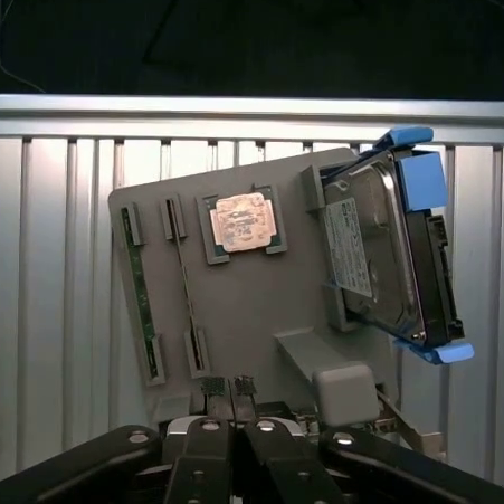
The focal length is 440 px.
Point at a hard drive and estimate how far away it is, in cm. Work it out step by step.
Location: (384, 240)
Edge pixels: (377, 150), (400, 338)
Span in pixels = √((400 − 377)² + (338 − 150)²) = 189 px
True span ≈ 10.2 cm
Distance from the camera = focal length × true span ÷ span in pixels = 440 × 10.2 ÷ 189 = 23.7 cm
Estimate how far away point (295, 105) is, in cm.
36.8
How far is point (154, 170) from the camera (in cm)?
37.2
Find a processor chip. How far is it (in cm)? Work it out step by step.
Location: (244, 218)
Edge pixels: (212, 227), (273, 217)
Span in pixels = √((273 − 212)² + (227 − 217)²) = 62 px
True span ≈ 4.9 cm
Distance from the camera = focal length × true span ÷ span in pixels = 440 × 4.9 ÷ 62 = 34.8 cm
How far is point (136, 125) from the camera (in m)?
0.374
